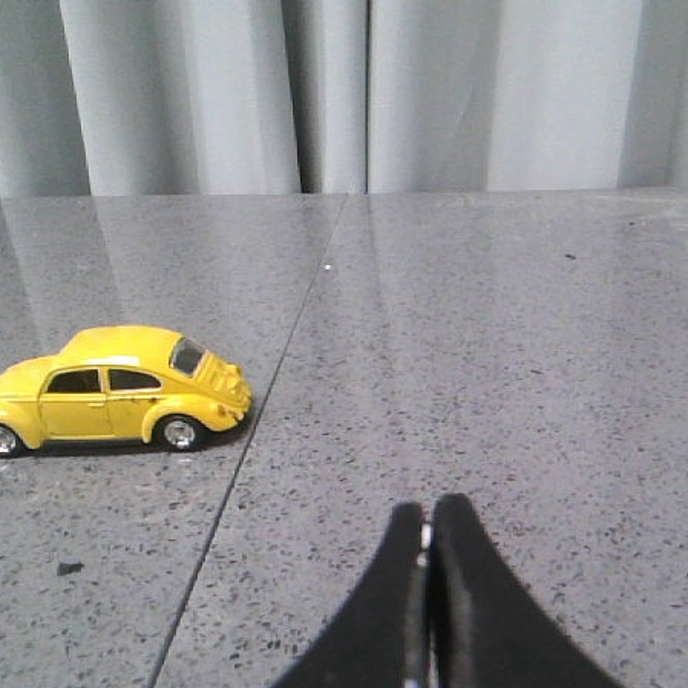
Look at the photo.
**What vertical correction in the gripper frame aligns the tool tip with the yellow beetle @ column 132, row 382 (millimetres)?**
42 mm down

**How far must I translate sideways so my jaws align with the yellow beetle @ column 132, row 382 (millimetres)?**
116 mm left

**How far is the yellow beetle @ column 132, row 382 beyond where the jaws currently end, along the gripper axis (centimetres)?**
~16.8 cm

